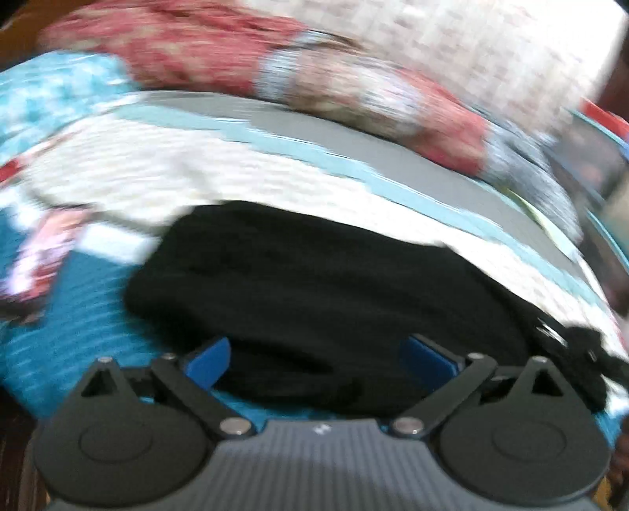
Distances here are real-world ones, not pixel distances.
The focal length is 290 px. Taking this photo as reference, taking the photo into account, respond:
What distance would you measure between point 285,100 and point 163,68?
0.32 m

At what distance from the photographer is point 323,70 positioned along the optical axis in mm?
596

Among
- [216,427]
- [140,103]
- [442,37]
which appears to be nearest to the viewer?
[216,427]

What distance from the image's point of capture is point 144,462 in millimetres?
42

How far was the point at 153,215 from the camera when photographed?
0.26 meters

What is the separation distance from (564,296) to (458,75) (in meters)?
1.14

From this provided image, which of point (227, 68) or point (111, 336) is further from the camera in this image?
point (227, 68)

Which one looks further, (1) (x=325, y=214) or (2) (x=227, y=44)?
(2) (x=227, y=44)

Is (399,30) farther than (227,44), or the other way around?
(399,30)

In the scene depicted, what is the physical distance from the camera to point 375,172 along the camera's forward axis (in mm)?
521

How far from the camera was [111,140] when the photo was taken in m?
0.35

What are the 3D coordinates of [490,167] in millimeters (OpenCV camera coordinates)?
(485, -296, 706)

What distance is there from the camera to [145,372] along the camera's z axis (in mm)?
81

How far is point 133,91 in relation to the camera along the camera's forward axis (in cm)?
48.7

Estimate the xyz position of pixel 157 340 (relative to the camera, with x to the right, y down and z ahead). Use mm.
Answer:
(-116, 50, 179)

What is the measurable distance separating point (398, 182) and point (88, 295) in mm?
520

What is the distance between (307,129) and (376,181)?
19.7 cm

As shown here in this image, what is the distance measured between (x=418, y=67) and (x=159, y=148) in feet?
4.04

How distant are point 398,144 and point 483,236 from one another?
346 mm

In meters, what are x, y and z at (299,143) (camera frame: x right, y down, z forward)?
(-0.041, -0.233, 0.504)

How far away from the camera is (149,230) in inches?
9.80

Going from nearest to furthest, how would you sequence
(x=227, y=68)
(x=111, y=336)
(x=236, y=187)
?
(x=111, y=336), (x=236, y=187), (x=227, y=68)

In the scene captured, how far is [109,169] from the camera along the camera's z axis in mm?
296
